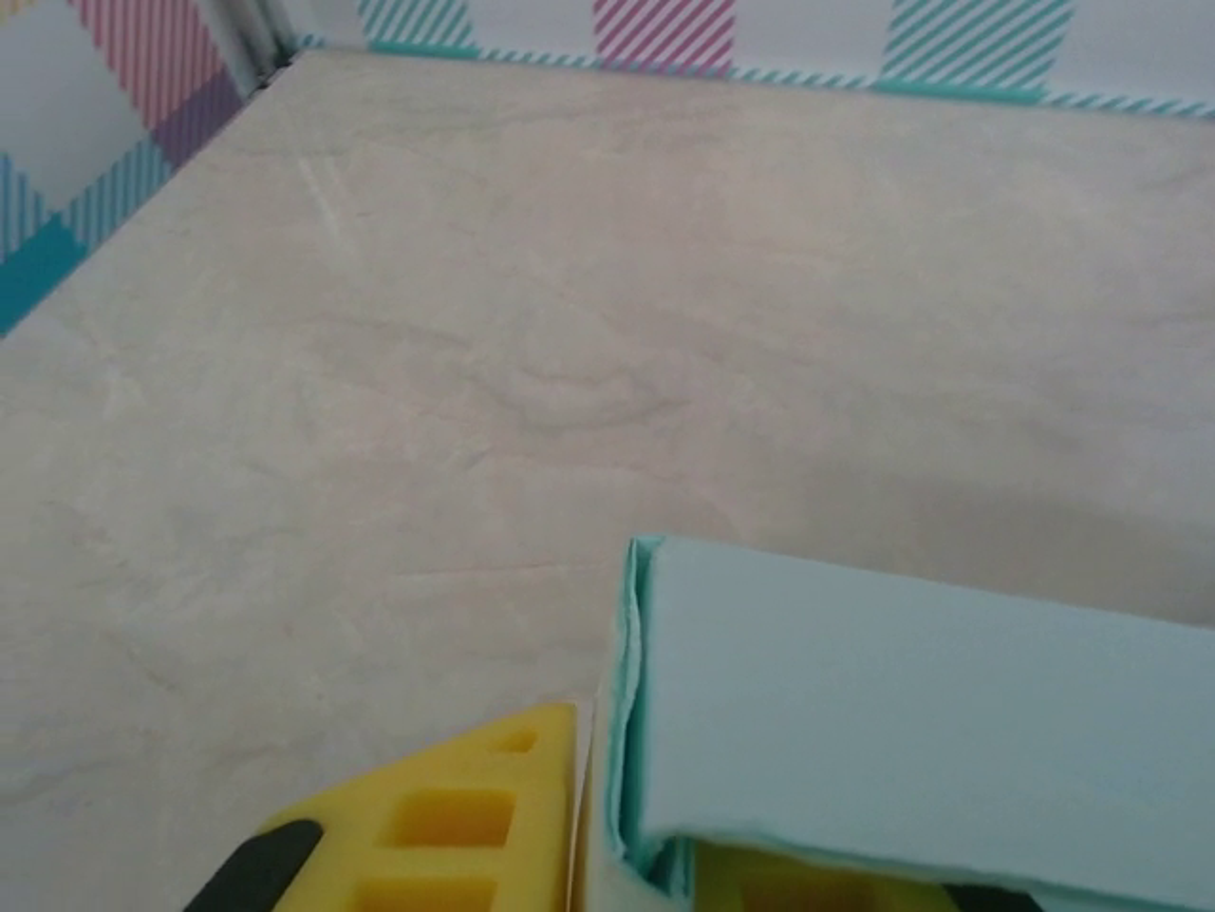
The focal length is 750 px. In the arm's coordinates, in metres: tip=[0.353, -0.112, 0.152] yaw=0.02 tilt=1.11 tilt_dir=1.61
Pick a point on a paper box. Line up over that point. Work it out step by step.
Paper box: pixel (912, 703)
Where the gripper would land: (623, 894)
Error right in the image ≈ 0.028 m
Error up in the image ≈ -0.008 m (measured in the arm's xy plane; from this camera angle, the point appears above the landing spot)
Image right, in the arm's axes = (cos(yaw), sin(yaw)) = (cos(0.02), sin(0.02)) = (1.000, 0.020)
Image up, in the arm's axes = (-sin(yaw), cos(yaw)) = (-0.020, 1.000)
Move = error right · image right + error up · image up = 0.028 · (1.000, 0.020) + (-0.008) · (-0.020, 1.000) = (0.028, -0.007) m
New position = tip + move = (0.353, -0.112) + (0.028, -0.007) = (0.381, -0.119) m
Distance to move = √(0.028² + (-0.007)²) = 0.029 m
Lined up before moving (within 0.02 m)? 0.029 ≥ 0.02, so no
